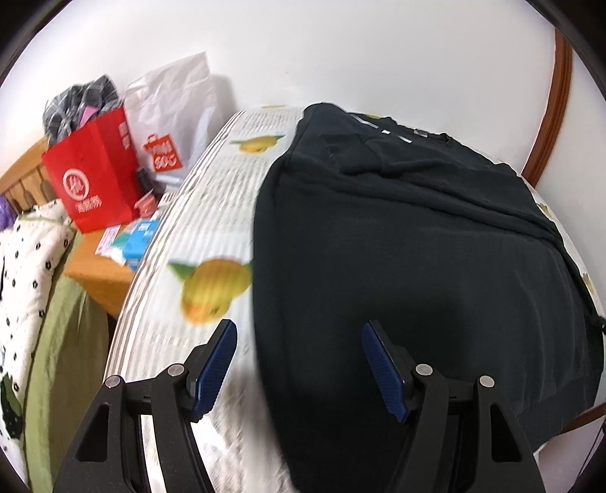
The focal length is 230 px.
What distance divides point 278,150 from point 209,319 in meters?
0.257

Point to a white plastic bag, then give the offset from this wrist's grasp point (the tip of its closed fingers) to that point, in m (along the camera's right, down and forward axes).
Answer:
[174, 117], offset (-0.262, -0.339, 0.235)

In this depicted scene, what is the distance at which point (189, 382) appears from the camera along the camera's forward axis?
6.7 centimetres

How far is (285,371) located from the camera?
0.127 metres

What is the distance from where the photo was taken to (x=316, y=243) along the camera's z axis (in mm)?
183

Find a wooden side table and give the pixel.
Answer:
[98, 270]

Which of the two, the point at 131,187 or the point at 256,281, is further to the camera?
the point at 131,187

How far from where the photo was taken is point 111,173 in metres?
0.357

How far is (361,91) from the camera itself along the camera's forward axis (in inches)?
17.41

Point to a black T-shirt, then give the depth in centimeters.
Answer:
(417, 258), 17.6 centimeters

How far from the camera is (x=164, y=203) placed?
47.0 cm

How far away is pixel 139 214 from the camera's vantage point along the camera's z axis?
0.460 meters

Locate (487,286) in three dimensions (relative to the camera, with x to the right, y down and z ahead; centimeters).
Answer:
(17.0, 2.1, 16.1)

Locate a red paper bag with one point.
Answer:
[94, 178]

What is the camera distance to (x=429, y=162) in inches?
10.66

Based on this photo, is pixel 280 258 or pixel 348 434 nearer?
pixel 348 434

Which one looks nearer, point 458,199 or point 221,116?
point 458,199

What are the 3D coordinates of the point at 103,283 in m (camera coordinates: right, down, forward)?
(-0.439, 0.044, 0.382)

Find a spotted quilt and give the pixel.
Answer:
(25, 273)

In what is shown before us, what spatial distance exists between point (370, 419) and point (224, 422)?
0.283ft

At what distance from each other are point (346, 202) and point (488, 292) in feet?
0.533
